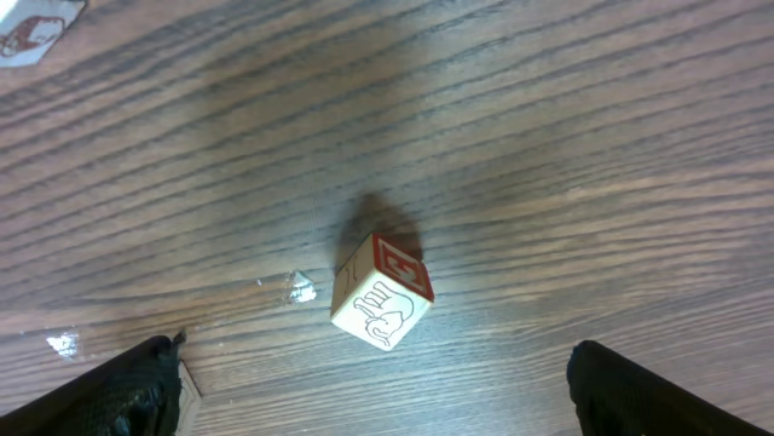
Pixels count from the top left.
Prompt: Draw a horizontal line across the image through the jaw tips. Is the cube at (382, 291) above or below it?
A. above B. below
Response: A

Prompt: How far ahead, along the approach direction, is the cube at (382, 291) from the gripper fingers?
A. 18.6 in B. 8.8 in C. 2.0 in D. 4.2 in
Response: C

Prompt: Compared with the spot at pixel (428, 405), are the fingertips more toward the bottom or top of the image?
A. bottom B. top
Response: B

